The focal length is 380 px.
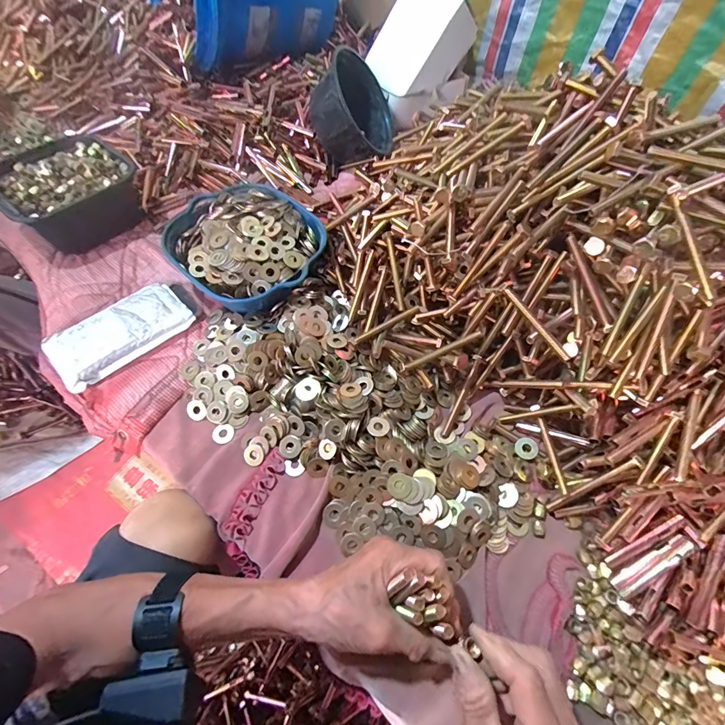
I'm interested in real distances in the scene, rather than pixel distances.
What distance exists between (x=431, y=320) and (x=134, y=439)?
39.1cm

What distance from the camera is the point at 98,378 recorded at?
18.02 inches

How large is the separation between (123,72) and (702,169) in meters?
0.960

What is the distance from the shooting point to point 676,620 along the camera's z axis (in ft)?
1.132

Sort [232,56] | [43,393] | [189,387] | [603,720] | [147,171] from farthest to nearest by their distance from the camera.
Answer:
[43,393] → [232,56] → [147,171] → [189,387] → [603,720]

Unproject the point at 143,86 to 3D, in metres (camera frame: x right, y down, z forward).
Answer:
(-0.405, -0.510, 0.705)

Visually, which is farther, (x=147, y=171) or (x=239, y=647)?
(x=239, y=647)

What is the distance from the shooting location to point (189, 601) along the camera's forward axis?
313 mm

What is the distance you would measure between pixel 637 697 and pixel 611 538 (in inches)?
5.06

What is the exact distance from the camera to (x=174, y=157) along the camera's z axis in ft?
2.063

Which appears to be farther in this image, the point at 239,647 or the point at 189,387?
the point at 239,647

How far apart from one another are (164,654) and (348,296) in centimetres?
43.0

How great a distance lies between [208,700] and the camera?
25.82 inches

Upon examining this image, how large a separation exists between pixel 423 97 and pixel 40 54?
2.659ft

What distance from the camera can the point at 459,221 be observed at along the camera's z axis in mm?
448

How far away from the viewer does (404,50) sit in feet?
2.241

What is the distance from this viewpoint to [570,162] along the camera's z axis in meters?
0.399

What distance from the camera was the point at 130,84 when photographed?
0.697m

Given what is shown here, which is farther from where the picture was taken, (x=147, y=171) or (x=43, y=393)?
(x=43, y=393)

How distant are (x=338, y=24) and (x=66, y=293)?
73.3 cm

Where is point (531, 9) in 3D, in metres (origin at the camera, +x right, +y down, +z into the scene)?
(0.332, -0.692, 0.749)

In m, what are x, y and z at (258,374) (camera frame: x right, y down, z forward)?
(-0.126, 0.014, 0.463)

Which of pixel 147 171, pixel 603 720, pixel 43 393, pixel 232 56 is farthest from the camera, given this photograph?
pixel 43 393
